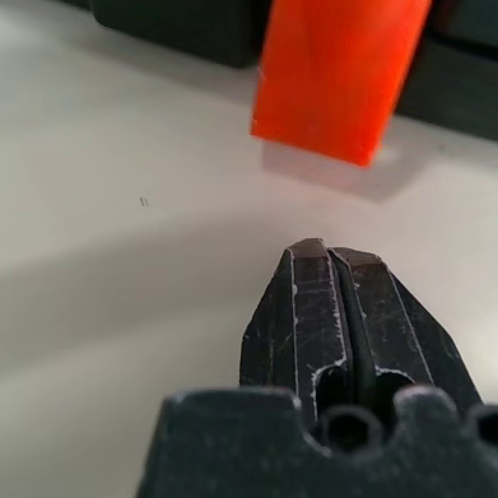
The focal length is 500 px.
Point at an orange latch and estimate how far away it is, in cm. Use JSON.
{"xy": [344, 27], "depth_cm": 9.2}
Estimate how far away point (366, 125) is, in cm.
10.4
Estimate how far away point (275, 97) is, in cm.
10.3
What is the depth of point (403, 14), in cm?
8.9
